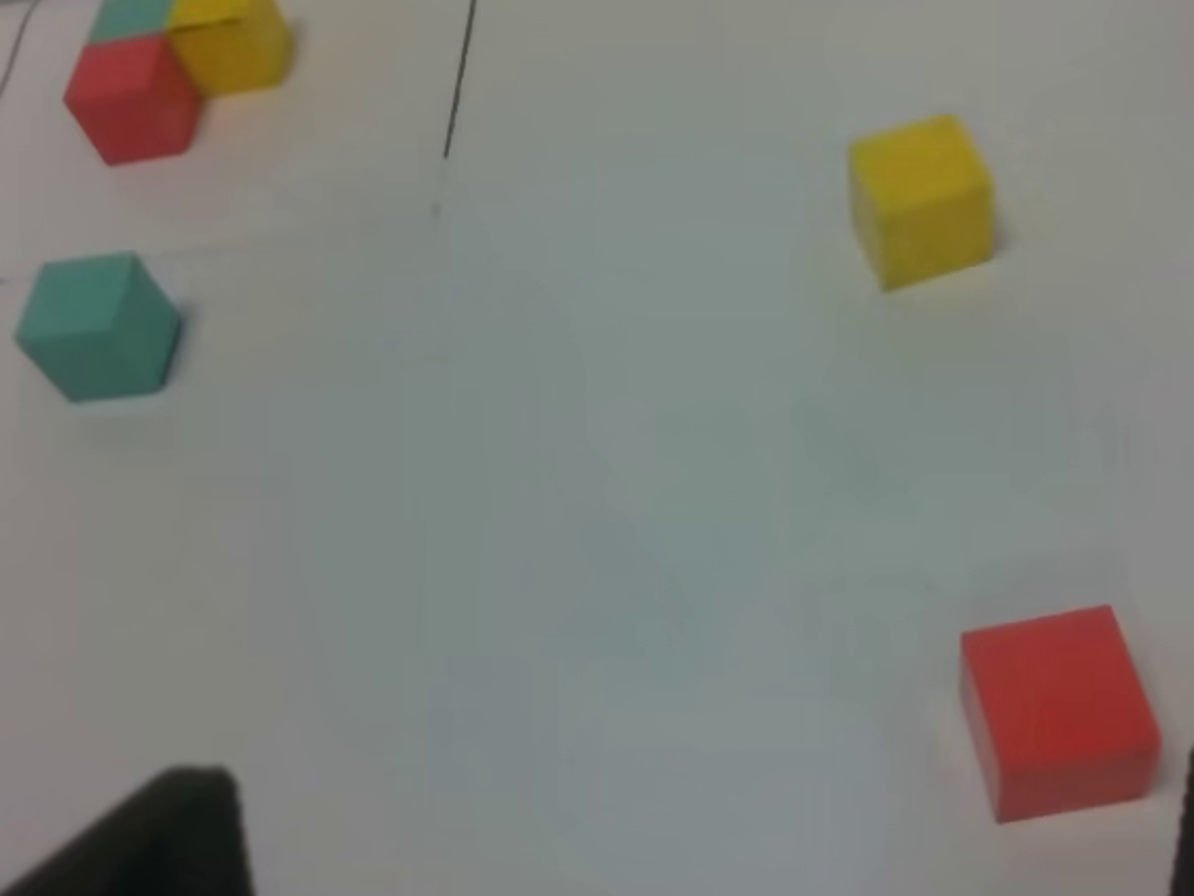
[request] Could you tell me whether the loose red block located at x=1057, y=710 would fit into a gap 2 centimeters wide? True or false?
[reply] False.
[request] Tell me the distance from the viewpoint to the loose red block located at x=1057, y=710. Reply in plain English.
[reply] From the look of it, the loose red block located at x=1057, y=710 is 30.8 centimeters from the camera.
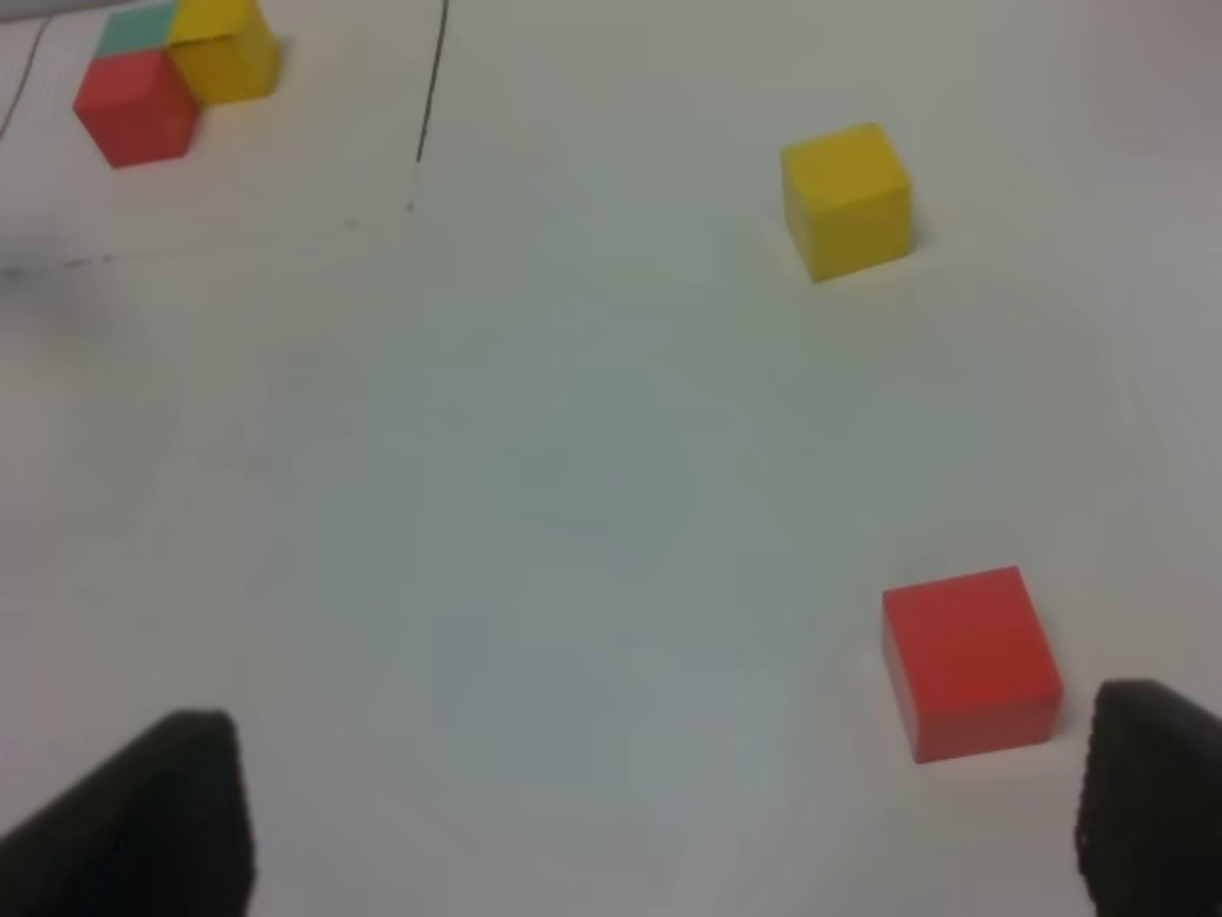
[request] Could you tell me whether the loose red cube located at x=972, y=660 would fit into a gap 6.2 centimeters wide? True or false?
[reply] True.
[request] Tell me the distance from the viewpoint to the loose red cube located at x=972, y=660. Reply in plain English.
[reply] From the look of it, the loose red cube located at x=972, y=660 is 30.9 centimeters from the camera.
